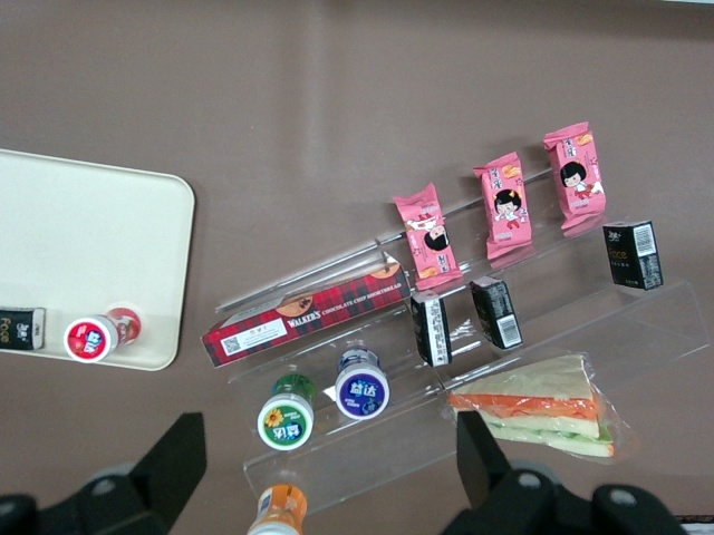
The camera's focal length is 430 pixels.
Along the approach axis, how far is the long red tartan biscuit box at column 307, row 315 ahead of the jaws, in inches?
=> Looks like 12.8 in.
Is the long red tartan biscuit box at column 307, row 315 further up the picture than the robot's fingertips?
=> Yes.
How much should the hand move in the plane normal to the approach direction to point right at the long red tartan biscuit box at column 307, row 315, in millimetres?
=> Move 53 mm left and 42 mm down.
